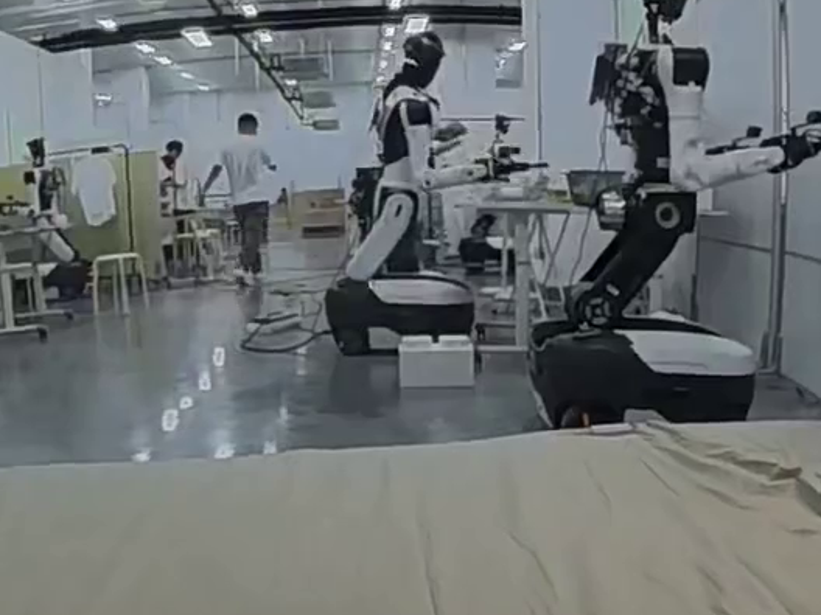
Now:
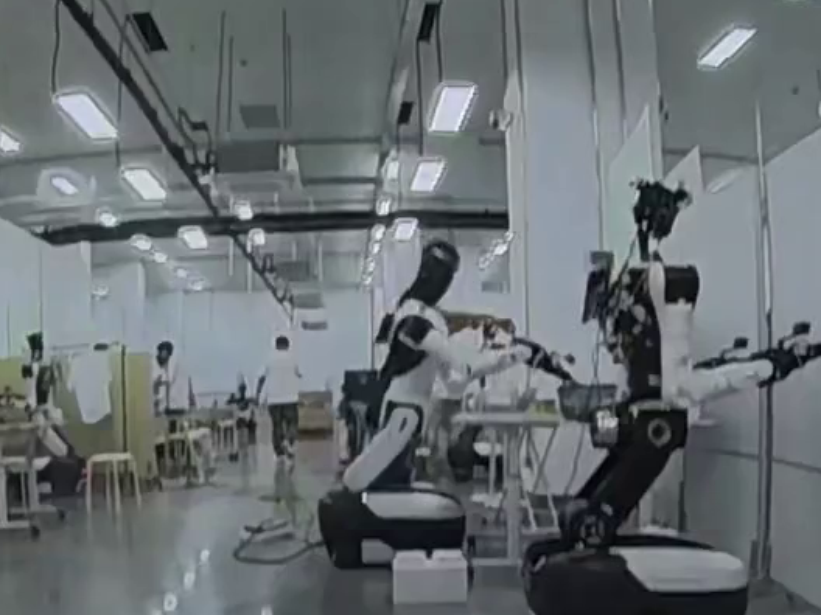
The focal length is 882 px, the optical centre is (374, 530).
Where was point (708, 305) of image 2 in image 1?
[718, 89]
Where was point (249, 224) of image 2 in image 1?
[254, 22]
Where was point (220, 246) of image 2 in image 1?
[224, 45]
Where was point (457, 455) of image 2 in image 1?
[470, 249]
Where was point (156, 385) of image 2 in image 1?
[163, 186]
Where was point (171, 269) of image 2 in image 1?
[176, 72]
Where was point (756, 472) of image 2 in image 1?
[769, 266]
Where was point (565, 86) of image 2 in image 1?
out of view
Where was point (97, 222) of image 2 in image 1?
[96, 28]
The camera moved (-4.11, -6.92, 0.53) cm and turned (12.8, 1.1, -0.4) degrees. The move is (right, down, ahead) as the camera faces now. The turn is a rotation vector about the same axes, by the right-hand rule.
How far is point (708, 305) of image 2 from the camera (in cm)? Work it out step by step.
Same point in image 1: (718, 89)
Lens distortion: too large to triangulate
Depth by eye ~ 382.6 cm
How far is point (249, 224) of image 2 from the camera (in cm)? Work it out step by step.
Same point in image 1: (254, 22)
Lens distortion: too large to triangulate
Depth by eye ~ 678.7 cm
